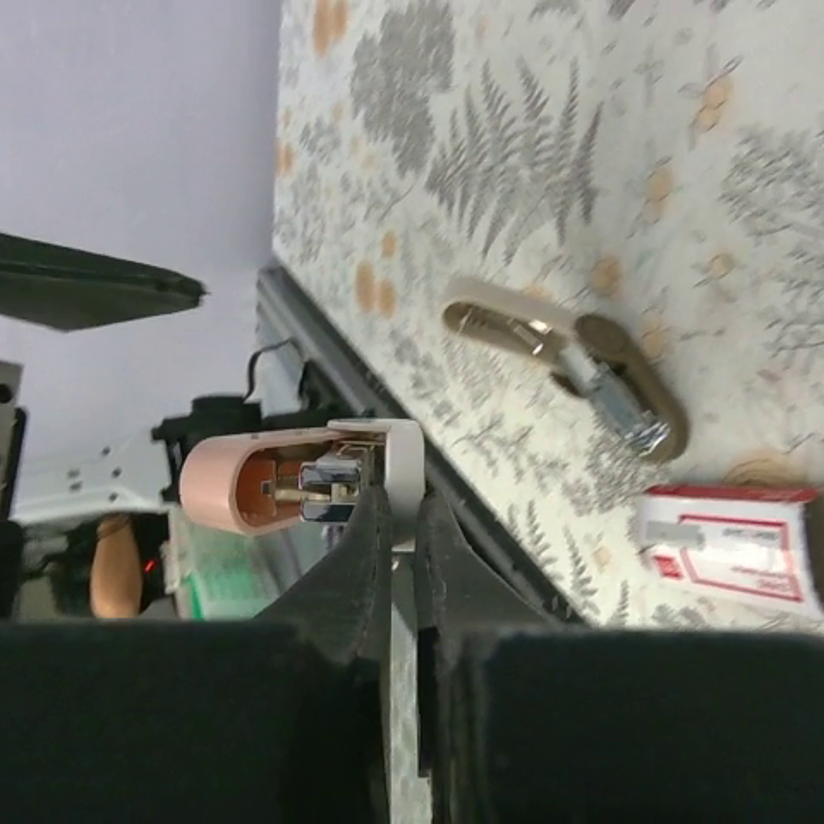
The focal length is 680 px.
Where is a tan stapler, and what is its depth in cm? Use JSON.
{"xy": [589, 352], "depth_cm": 27.0}
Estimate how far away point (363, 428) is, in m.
0.17
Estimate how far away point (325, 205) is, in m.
0.58
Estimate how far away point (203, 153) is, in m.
0.71
